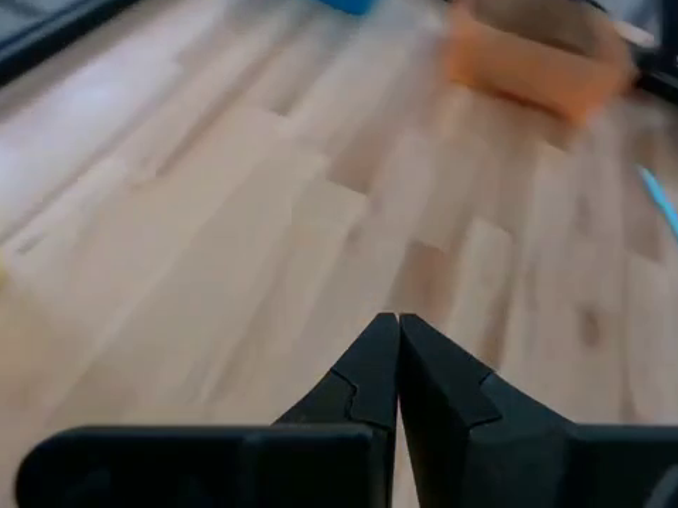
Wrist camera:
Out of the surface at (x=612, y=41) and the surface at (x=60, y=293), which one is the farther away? The surface at (x=612, y=41).
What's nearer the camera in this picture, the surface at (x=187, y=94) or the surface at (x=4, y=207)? The surface at (x=4, y=207).
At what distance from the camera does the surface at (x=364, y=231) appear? 33.7 cm.
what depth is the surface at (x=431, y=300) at 31.5 cm.
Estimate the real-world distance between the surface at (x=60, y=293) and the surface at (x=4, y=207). 7.3 cm.
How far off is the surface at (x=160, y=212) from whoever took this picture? 30.9 cm.
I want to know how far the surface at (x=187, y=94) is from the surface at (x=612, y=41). 43.7 cm.
